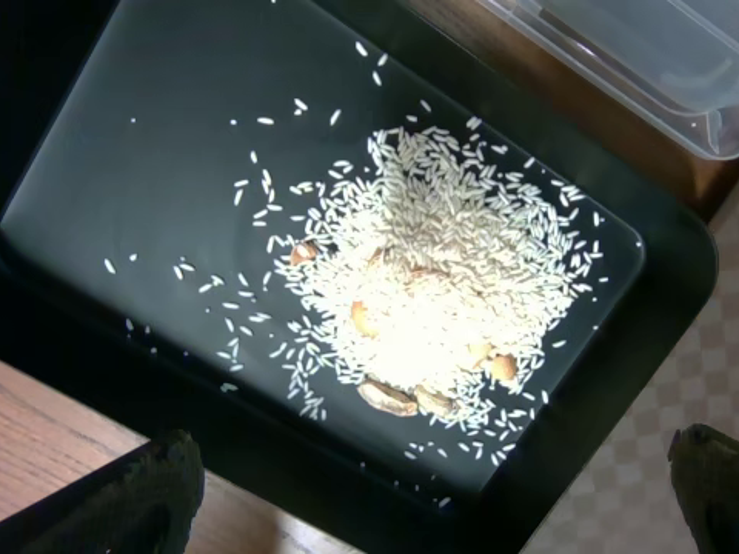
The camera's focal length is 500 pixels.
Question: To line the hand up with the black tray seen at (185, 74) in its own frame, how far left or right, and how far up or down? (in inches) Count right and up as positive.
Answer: [-4.0, 2.3]

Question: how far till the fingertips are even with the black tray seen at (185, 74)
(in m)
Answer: 0.148

